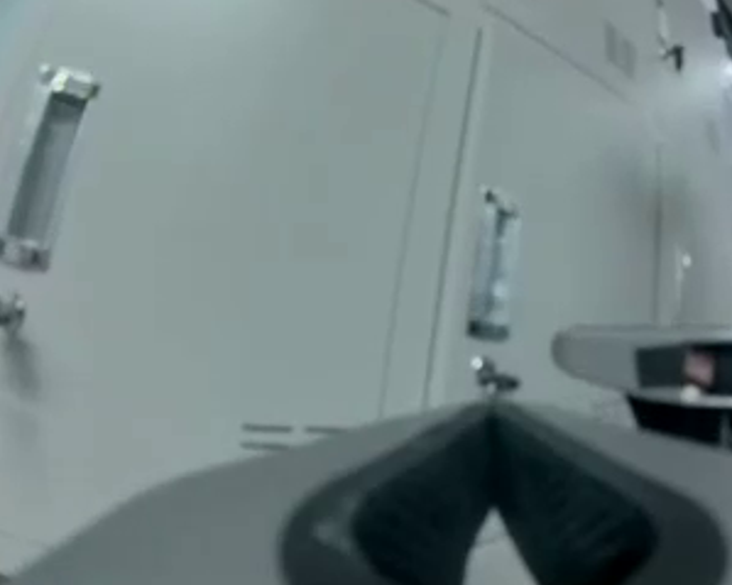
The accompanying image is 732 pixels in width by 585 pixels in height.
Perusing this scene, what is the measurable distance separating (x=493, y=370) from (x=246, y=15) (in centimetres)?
29.7

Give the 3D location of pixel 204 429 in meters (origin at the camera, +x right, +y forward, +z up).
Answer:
(-0.094, 0.216, -0.078)

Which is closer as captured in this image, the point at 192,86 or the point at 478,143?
the point at 192,86

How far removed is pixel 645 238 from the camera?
327 millimetres

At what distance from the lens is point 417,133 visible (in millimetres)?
243

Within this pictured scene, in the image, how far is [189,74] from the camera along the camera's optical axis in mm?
200

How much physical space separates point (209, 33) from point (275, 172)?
0.10 m

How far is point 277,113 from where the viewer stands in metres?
0.22

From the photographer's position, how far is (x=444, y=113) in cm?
24.8

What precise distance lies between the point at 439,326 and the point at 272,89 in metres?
0.19

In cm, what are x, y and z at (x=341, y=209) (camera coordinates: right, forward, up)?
(-1.6, 23.2, 5.1)

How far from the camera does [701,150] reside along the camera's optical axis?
0.38 meters

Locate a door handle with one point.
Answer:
(37, 162)

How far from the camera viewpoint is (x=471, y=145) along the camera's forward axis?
0.26 m

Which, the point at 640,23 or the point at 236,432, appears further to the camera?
the point at 640,23

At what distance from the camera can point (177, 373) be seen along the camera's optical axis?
0.693 ft

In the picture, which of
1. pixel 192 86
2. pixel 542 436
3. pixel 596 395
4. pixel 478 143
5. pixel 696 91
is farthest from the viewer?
pixel 696 91

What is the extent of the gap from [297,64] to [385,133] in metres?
0.07
